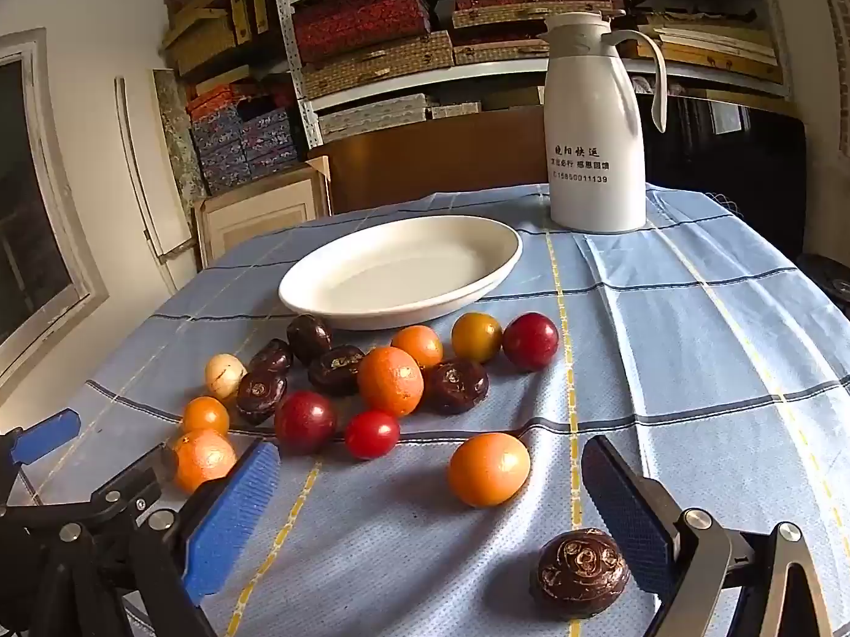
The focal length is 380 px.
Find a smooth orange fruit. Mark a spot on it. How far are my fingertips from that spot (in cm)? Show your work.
Where the fingertips would meet: pixel (435, 438), depth ≈ 12.9 cm
Smooth orange fruit: pixel (489, 469), depth ≈ 16.4 cm
Ahead = object depth - fingertip depth = 16.4 - 12.9 = 3.5 cm
Right of the fingertips ≈ 2.5 cm
Down from the fingertips ≈ 2.6 cm
Distance = sqrt(ahead^2 + right^2 + down^2) = sqrt(3.5^2 + 2.5^2 + 2.6^2) = 5.0 cm
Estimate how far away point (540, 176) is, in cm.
115.0
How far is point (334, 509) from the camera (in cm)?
18.9
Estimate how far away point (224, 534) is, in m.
0.071
